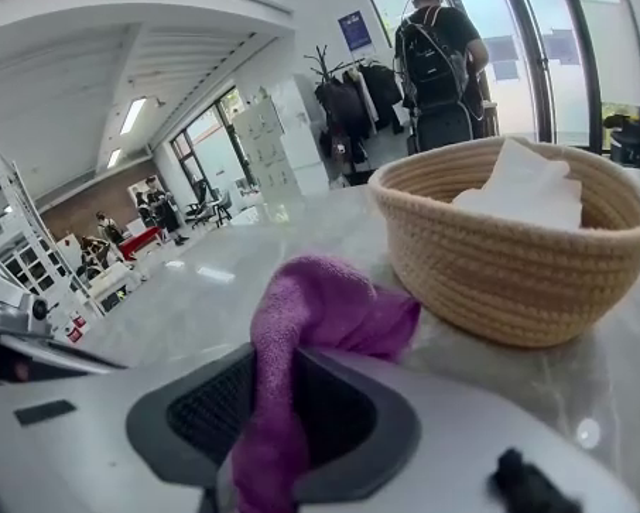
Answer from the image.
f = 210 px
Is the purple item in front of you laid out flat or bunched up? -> It is bunched up.
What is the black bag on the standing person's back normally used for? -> It is normally used for carrying belongings on the back.
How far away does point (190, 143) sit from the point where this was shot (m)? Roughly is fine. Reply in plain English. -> It's roughly 4.3 metres from the lens.
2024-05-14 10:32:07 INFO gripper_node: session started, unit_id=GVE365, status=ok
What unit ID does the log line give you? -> The unit ID is GVE365.
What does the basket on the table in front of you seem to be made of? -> It seems to be made of coiled rope or a similar natural fibre.
